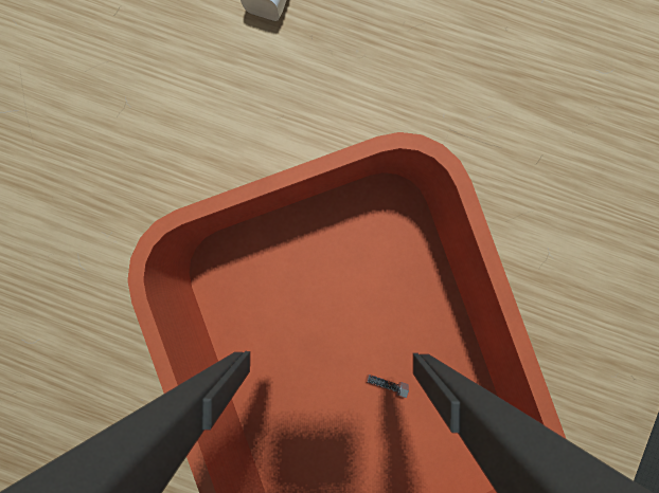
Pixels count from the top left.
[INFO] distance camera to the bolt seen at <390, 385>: 166 mm.
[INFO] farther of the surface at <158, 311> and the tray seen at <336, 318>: The tray seen at <336, 318>.
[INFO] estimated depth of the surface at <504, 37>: 176 mm.
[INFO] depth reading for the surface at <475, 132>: 176 mm.
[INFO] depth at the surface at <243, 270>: 174 mm.
